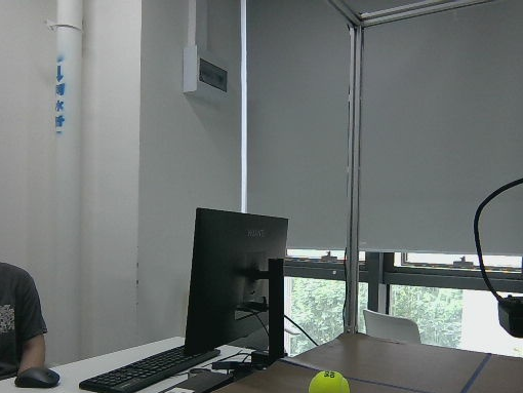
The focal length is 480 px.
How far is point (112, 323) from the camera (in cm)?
237.4
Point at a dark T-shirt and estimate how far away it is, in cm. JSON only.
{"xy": [3, 307], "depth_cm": 158.9}
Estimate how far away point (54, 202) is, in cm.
239.1
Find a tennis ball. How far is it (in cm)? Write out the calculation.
Position in the image: (329, 387)
Opposite edges: (309, 390), (349, 390)
Size in the image = 349 - 309 = 40 px
True size ≈ 6.7 cm
Distance from the camera = focal length · true size / size in the image = 480 · 6.7 / 40 = 80.4 cm
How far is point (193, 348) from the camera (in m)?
1.016
